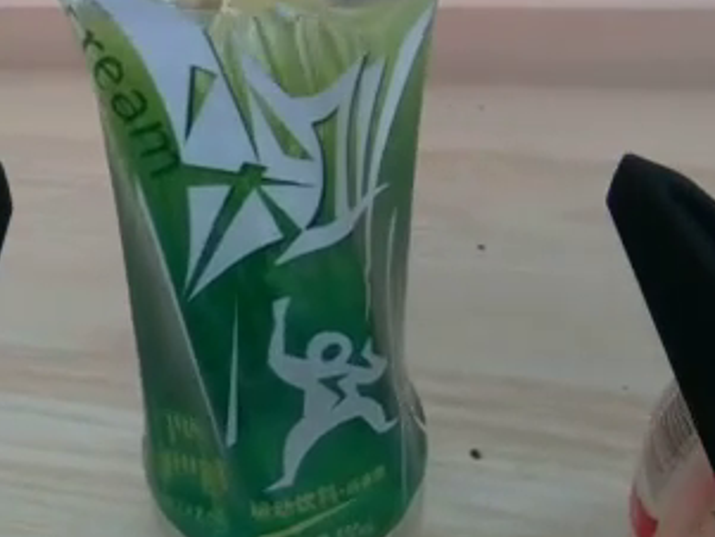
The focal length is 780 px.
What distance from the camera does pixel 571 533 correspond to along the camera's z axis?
210 mm

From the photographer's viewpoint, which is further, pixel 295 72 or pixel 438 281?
pixel 438 281

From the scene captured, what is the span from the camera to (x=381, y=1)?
4.26 inches

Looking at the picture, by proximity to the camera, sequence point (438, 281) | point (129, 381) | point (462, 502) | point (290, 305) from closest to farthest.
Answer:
point (290, 305) → point (462, 502) → point (129, 381) → point (438, 281)

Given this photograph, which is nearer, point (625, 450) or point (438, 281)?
point (625, 450)

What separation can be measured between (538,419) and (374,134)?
0.477ft

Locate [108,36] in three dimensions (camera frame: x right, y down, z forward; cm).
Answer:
(-3.5, -3.3, 10.4)

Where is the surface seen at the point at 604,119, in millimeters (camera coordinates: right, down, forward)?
(119, -73, 390)

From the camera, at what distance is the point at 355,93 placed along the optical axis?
0.12 m

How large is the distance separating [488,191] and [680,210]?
0.761 ft

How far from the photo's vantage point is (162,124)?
11.1 cm

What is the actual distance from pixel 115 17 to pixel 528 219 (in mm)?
246

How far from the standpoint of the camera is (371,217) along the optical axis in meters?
0.13

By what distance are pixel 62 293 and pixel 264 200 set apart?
19.6 centimetres

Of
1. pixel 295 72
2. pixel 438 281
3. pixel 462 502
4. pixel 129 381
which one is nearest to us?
pixel 295 72

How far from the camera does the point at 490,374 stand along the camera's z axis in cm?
25.6

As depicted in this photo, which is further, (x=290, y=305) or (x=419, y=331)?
(x=419, y=331)

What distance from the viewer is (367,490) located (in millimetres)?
170

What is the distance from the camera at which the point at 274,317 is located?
134 mm

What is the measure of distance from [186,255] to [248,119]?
0.03 meters

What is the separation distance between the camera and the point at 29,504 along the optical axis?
21.3cm

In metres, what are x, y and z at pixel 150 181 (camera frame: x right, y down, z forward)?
(-0.033, -0.014, 0.119)
